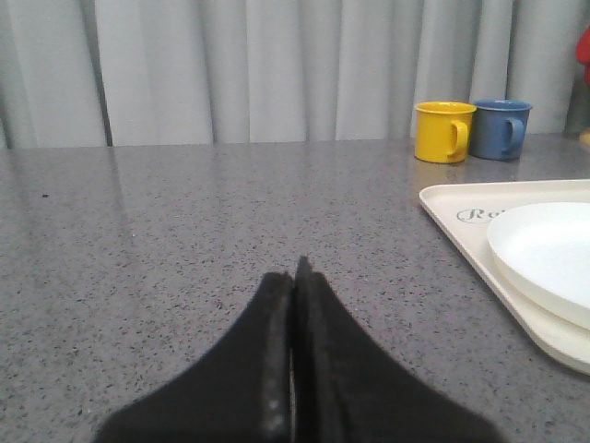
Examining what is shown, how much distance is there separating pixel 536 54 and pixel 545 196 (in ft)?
1.094

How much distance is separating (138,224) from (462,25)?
55.1cm

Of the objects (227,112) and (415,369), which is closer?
(415,369)

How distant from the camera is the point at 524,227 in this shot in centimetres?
38.0

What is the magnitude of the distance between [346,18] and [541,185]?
0.356 meters

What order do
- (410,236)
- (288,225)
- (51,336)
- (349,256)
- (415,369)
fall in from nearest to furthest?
1. (415,369)
2. (51,336)
3. (349,256)
4. (410,236)
5. (288,225)

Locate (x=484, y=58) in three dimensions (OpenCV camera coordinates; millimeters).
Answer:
(288, -217, 695)

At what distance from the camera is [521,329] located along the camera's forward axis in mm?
273

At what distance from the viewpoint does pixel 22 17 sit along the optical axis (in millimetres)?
616

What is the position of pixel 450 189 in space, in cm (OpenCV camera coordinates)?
(16.0, -1.2, 47.0)

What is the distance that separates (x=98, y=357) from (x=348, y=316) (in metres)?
0.213

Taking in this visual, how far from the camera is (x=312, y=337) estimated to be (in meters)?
0.086

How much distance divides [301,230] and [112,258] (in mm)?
160

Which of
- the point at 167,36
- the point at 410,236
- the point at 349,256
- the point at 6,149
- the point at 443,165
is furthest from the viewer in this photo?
the point at 6,149

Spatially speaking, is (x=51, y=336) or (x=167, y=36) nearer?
(x=51, y=336)

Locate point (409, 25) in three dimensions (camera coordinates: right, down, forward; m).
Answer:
(0.171, -0.263, 0.681)

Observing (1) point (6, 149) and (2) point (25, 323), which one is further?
(1) point (6, 149)

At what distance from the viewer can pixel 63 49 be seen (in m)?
0.638

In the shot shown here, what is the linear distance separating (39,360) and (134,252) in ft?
0.424

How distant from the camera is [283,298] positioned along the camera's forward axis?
0.333 ft

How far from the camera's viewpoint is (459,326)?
0.907ft

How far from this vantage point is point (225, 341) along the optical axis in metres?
0.082

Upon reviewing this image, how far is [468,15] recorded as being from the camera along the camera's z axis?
2.235ft
